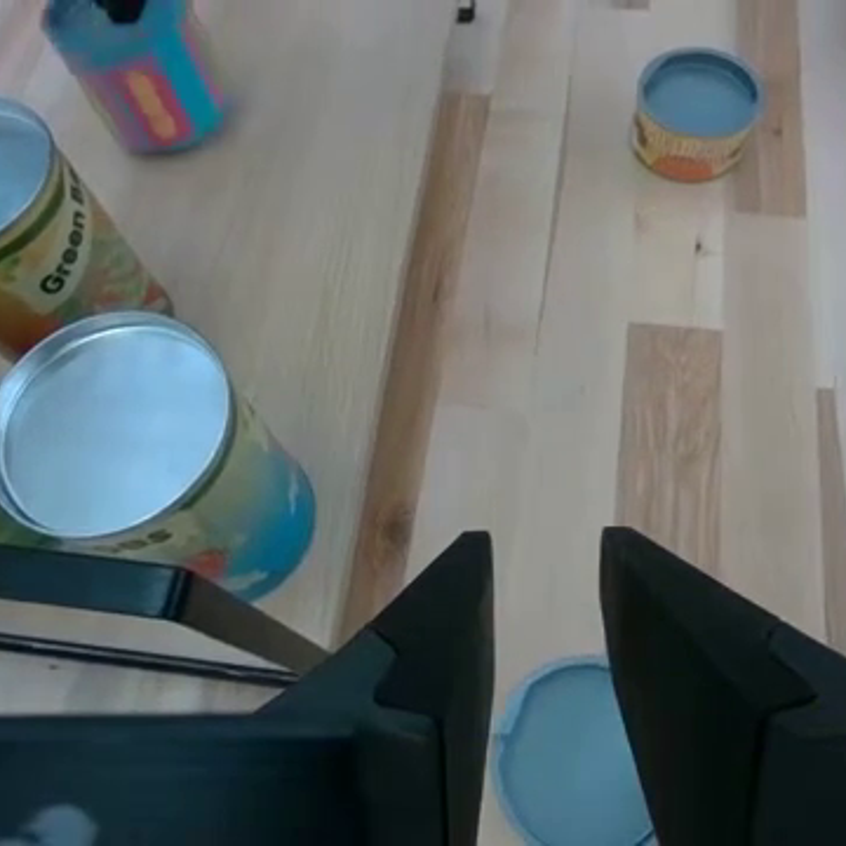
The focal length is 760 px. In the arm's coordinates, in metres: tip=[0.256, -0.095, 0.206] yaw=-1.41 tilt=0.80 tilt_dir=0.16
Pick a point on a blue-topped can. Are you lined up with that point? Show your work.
Blue-topped can: at (130, 43)
Where the gripper would land if it went straight down: (506, 714)
Error right in the picture ≈ -0.156 m
Error up in the picture ≈ 0.257 m
Picture right, in the arm's axes = (cos(yaw), sin(yaw)) = (cos(-1.41), sin(-1.41)) = (0.160, -0.987)
Picture up, in the arm's axes = (-sin(yaw), cos(yaw)) = (0.987, 0.160)
Move = error right * picture right + error up * picture up = -0.156 * (0.160, -0.987) + 0.257 * (0.987, 0.160) = (0.229, 0.195) m
Target = tip + move = (0.256, -0.095) + (0.229, 0.195) = (0.485, 0.100) m
Length of the move = sqrt(0.229^2 + 0.195^2) = 0.301 m
Lined up (within 0.02 m)? 0.301 >= 0.02, so no
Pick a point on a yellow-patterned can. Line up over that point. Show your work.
Yellow-patterned can: at (699, 95)
Where the gripper would land if it went straight down: (506, 714)
Error right in the picture ≈ 0.108 m
Error up in the picture ≈ 0.305 m
Picture right, in the arm's axes = (cos(yaw), sin(yaw)) = (cos(-1.41), sin(-1.41)) = (0.160, -0.987)
Picture up, in the arm's axes = (-sin(yaw), cos(yaw)) = (0.987, 0.160)
Move = error right * picture right + error up * picture up = 0.108 * (0.160, -0.987) + 0.305 * (0.987, 0.160) = (0.318, -0.058) m
Target = tip + move = (0.256, -0.095) + (0.318, -0.058) = (0.574, -0.153) m
Length of the move = sqrt(0.318^2 + (-0.058)^2) = 0.323 m
Already lined up (within 0.02 m)? 0.323 >= 0.02, so no
